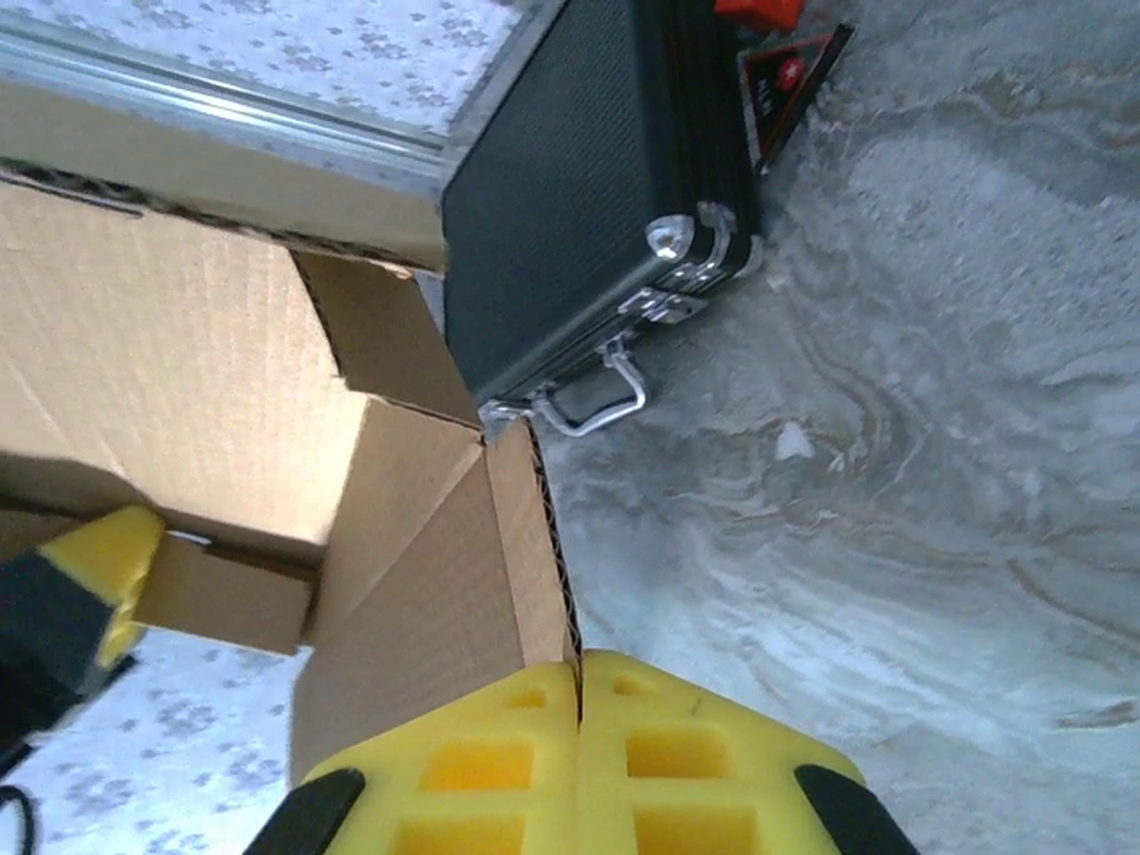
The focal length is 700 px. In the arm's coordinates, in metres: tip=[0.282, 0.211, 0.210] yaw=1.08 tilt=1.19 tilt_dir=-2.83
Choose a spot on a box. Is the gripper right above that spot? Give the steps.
Box: pixel (259, 390)
Spot straight below the gripper: right of the image
Error right in the image ≈ -0.128 m
Error up in the image ≈ 0.076 m
Image right, in the arm's axes = (cos(yaw), sin(yaw)) = (cos(1.08), sin(1.08)) = (0.471, 0.882)
Image up, in the arm's axes = (-sin(yaw), cos(yaw)) = (-0.882, 0.471)
Move = error right · image right + error up · image up = -0.128 · (0.471, 0.882) + 0.076 · (-0.882, 0.471) = (-0.127, -0.077) m
Goal = tip + move = (0.282, 0.211) + (-0.127, -0.077) = (0.155, 0.134) m
Length of the move = √((-0.127)² + (-0.077)²) = 0.149 m
Lined up (within 0.02 m)? 0.149 ≥ 0.02, so no
